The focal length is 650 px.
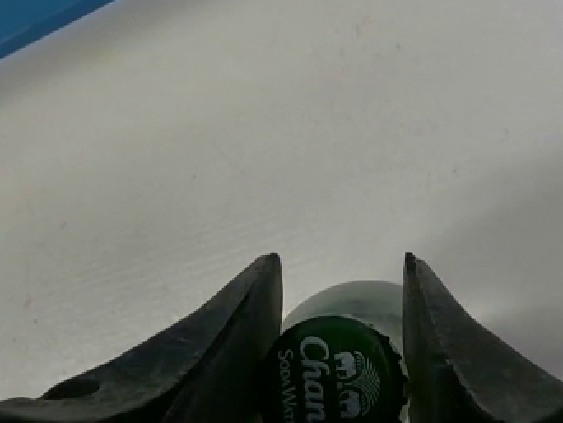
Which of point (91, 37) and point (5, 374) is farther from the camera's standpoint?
point (91, 37)

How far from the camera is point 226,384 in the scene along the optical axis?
80 mm

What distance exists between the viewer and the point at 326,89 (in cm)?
32.1

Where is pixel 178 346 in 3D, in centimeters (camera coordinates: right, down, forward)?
(-1.4, 1.8, 9.1)

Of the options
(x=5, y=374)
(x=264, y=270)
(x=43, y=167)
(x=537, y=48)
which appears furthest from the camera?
(x=43, y=167)

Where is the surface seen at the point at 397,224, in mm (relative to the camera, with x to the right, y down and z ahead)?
(53, 6, 294)

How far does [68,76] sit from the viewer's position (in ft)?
1.206

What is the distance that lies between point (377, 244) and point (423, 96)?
0.075 metres

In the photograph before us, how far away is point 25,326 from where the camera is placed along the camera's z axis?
1.105ft

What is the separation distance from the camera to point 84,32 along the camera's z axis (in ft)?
1.221

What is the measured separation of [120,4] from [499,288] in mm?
255

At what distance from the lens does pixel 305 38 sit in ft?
1.086

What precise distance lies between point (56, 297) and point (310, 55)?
17.4 centimetres

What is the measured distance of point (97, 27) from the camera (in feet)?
1.214

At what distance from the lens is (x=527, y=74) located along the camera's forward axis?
11.51 inches

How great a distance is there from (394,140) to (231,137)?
0.082 meters

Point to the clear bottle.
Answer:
[336,405]

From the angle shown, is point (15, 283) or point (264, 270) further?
point (15, 283)
